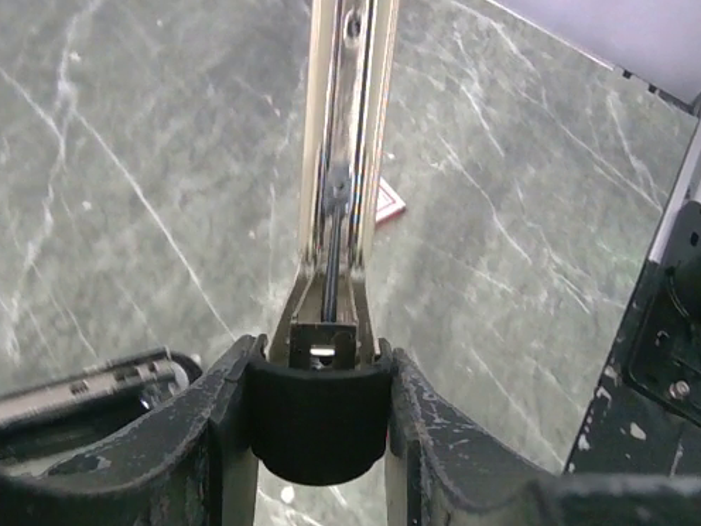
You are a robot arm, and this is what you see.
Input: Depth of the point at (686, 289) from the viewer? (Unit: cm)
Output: 43.3 cm.
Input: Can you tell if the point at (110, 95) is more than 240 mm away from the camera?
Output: Yes.
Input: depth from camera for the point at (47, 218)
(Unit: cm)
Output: 38.9 cm.
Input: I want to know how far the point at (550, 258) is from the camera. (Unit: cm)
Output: 45.8 cm.
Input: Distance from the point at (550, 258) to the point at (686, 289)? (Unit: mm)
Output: 96 mm.
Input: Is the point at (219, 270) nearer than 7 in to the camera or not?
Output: No.
